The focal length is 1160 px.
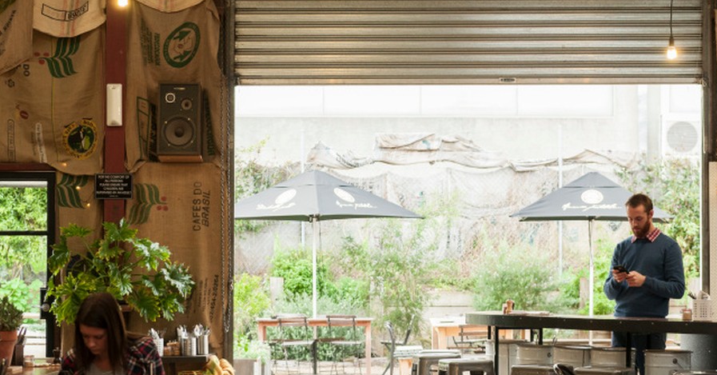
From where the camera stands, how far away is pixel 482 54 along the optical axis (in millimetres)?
9035

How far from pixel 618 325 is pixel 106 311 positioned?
9.89ft

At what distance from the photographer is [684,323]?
20.3ft

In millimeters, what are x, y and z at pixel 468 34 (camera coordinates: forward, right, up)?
(9008, 848, 1181)

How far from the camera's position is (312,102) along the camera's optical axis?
16.5 m

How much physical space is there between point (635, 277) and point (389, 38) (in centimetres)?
298

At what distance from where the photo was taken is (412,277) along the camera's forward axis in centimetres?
1531

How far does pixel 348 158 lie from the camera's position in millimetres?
15880

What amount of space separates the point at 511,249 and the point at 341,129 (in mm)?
2987

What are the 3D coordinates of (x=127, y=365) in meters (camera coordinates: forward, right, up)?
(4.83, -0.96, -0.74)

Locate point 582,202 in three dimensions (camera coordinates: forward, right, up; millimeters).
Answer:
(12158, 2347, -159)

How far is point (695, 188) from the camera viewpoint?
50.7 ft

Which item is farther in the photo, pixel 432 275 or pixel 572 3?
pixel 432 275

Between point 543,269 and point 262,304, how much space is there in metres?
3.62

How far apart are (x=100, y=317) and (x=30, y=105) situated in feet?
14.2

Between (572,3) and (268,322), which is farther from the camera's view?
(268,322)

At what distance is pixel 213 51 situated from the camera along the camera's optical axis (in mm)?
8708

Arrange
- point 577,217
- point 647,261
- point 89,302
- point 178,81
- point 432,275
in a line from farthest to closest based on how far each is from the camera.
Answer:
point 432,275
point 577,217
point 178,81
point 647,261
point 89,302

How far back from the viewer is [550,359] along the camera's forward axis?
6.71m

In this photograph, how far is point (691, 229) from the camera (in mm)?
15050

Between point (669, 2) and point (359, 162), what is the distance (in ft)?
24.2

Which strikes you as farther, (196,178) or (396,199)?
(396,199)

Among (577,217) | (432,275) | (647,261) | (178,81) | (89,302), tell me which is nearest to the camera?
(89,302)
